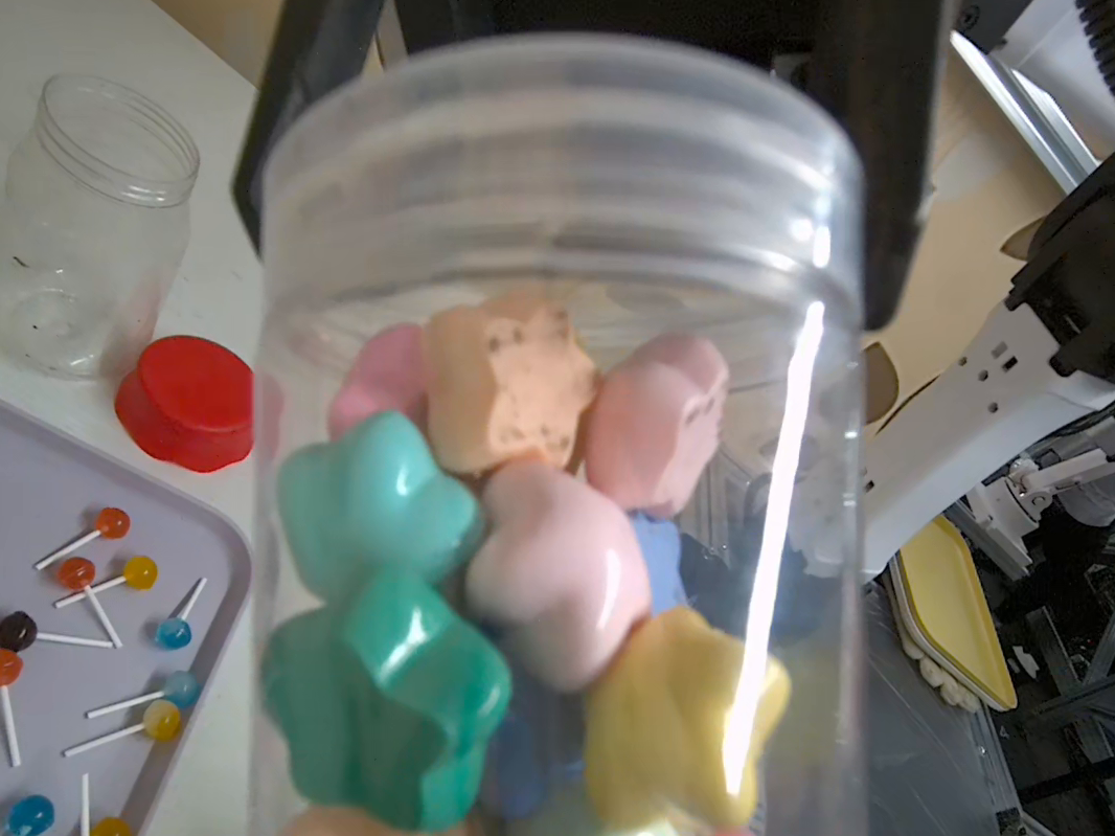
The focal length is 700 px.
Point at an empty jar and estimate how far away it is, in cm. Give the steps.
Position in the image: (91, 217)
Edge pixels: (57, 377), (125, 86)
Size in pixels = √((125 − 57)² + (377 − 86)²) = 299 px
True size ≈ 14.0 cm
Depth = focal length × true size ÷ size in pixels = 700 × 14.0 ÷ 299 = 32.8 cm
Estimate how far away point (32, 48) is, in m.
0.481
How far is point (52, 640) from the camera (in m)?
0.301
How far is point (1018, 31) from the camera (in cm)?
21.9
